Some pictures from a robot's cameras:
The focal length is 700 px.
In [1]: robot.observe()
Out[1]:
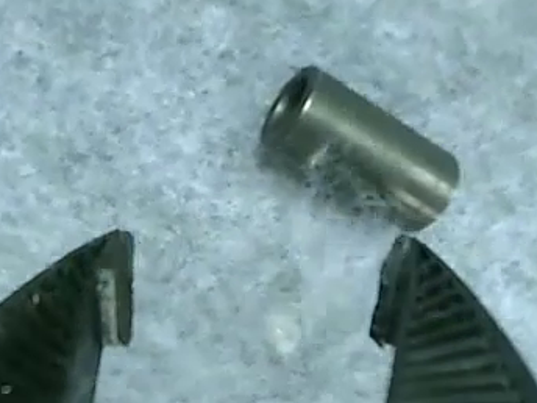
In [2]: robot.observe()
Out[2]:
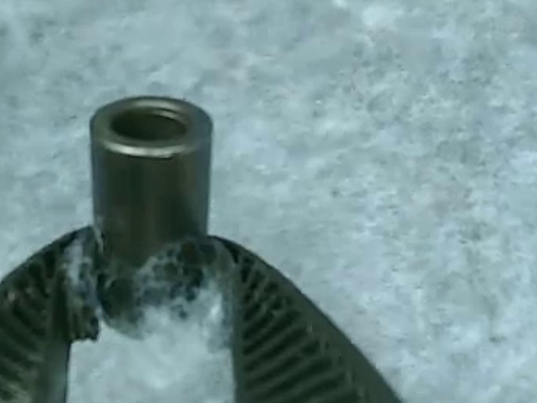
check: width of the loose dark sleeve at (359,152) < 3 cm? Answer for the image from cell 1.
Yes.

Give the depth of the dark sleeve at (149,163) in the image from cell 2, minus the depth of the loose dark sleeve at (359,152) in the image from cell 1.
-3.1 cm.

